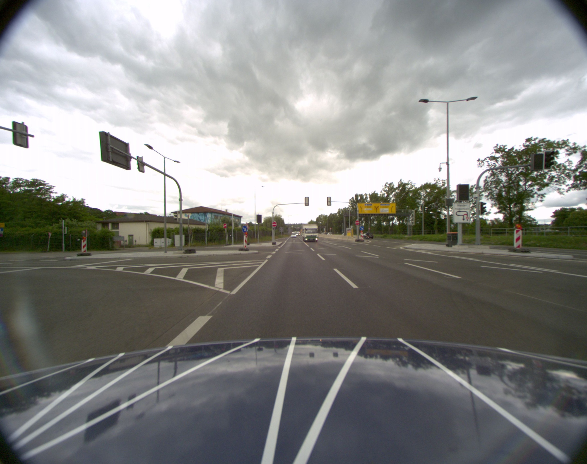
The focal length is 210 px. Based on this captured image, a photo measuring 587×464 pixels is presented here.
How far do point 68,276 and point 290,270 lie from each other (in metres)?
9.77

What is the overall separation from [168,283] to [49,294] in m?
3.13

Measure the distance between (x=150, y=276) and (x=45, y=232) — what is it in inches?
1290

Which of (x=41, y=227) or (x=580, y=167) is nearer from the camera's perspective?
(x=580, y=167)

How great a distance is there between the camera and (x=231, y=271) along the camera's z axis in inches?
374

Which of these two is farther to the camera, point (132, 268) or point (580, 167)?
point (580, 167)

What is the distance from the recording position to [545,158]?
1387 cm

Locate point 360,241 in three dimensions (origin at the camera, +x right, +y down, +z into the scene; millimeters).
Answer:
(9005, 1022, 28352)

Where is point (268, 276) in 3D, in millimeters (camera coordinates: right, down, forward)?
(-1012, 1647, 8012)

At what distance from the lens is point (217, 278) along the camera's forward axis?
25.9 ft

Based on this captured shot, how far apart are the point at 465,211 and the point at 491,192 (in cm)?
2974

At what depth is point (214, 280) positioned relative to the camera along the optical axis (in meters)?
7.56

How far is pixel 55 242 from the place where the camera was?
2771 cm

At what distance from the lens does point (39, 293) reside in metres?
6.44

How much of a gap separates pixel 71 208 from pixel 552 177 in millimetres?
83484

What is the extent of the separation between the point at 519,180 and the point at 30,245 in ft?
231

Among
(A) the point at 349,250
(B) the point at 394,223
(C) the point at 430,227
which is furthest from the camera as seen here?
(B) the point at 394,223

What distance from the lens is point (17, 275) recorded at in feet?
32.0

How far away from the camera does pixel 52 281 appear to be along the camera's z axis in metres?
8.17

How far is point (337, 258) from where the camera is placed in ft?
41.2

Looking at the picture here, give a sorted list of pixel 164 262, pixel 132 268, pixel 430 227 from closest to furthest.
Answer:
pixel 132 268
pixel 164 262
pixel 430 227

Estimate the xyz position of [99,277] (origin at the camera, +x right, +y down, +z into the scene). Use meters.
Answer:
(-8.26, 1.83, 8.73)
